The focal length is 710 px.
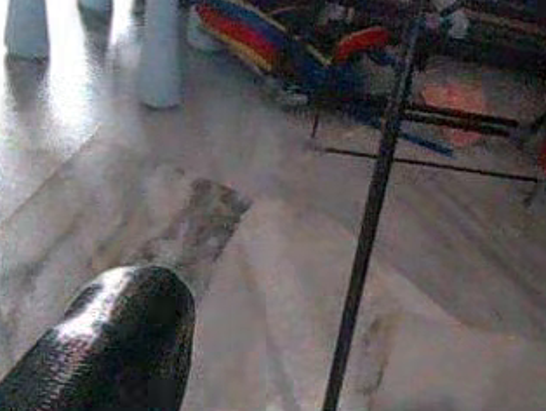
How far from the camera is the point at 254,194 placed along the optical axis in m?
1.21

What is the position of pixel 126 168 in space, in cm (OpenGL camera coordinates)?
(-23.0, 5.7, -118.4)

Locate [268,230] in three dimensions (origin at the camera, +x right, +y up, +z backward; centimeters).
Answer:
(-0.5, -4.2, -115.5)

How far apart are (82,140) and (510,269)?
75.5 centimetres

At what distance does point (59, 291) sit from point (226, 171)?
0.36 m

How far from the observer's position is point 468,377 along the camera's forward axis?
102.9cm

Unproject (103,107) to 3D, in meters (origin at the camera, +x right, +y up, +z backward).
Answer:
(-0.283, 0.164, -1.278)

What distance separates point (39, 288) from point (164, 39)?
0.47m

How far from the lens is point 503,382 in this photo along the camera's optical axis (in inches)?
40.84

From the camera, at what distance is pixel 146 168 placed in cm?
119.5

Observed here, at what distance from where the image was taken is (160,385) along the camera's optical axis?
0.09 metres

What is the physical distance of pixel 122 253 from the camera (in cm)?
105.5

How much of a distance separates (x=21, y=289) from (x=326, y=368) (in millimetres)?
416

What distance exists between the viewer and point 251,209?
118.1 centimetres

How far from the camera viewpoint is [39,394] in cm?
6.9

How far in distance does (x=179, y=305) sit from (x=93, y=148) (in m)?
1.14

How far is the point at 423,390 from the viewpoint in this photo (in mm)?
994

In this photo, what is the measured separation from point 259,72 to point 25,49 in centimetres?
39.7
